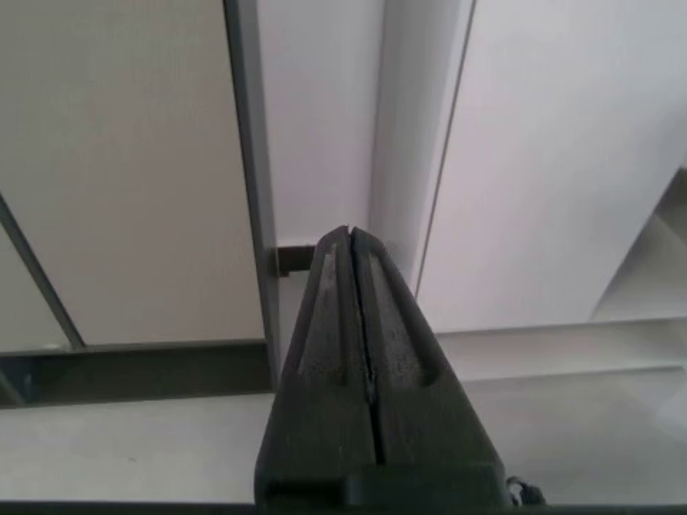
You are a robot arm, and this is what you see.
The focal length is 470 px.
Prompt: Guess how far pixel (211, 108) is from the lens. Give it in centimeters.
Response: 40.5

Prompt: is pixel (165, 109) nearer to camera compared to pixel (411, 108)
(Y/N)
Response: Y

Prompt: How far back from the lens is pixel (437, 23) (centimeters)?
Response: 42.0

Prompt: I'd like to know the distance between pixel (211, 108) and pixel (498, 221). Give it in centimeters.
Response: 32.3

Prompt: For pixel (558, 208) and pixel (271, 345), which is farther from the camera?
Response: pixel (271, 345)

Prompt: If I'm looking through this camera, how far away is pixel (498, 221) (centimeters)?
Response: 52.4

